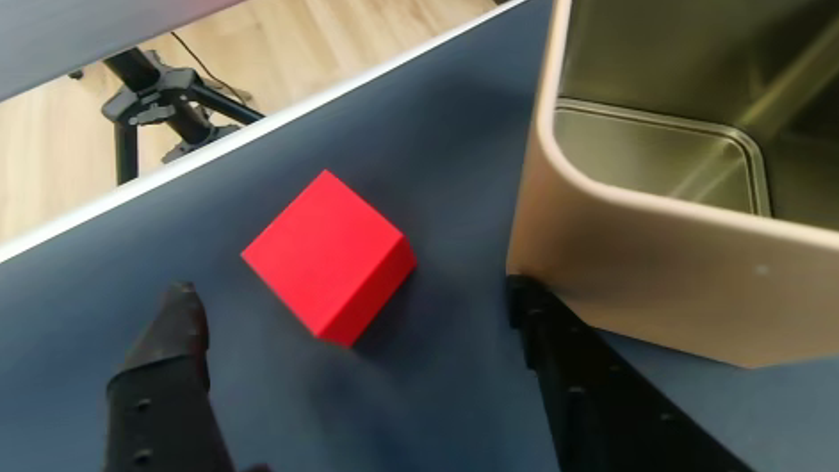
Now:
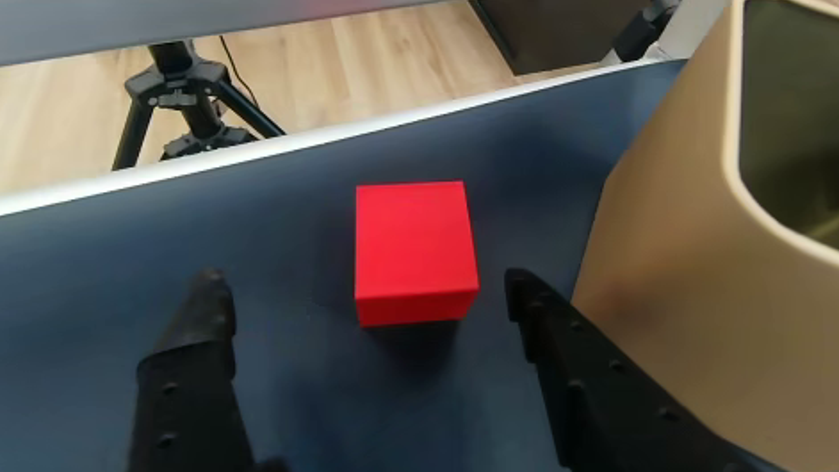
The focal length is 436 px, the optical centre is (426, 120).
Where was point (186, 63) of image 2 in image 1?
[153, 76]
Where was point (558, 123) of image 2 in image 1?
[483, 67]
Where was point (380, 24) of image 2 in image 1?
out of view
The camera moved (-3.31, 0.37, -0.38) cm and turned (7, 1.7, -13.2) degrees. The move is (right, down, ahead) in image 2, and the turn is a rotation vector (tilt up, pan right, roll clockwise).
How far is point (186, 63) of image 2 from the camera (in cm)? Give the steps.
Same point in image 1: (153, 76)
Lens distortion: small
Without the rotation = (153, 76) rotated by (-7, -1.7, 13.2) degrees = (150, 66)
Disparity in x = 150 - 186 = -36 px
Pixels from centre = 150 - 426 = -276 px
Depth = (focal length * move right - pixels from centre * move ahead) / disparity = (436 * (-3.31) - (-276) * (-0.38)) / (-36) = (-1443.16 - 104.88) / (-36) = -1548.04 / (-36) = 43.0 cm
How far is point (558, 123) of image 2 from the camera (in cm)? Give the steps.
Same point in image 1: (483, 67)
Lens distortion: small
Without the rotation = (483, 67) rotated by (-7, -1.7, 13.2) degrees = (474, 133)
Disparity in x = 474 - 558 = -84 px
Pixels from centre = 474 - 426 = 48 px
Depth = (focal length * move right - pixels from centre * move ahead) / disparity = (436 * (-3.31) - 48 * (-0.38)) / (-84) = (-1443.16 - (-18.24)) / (-84) = -1424.92 / (-84) = 17.0 cm
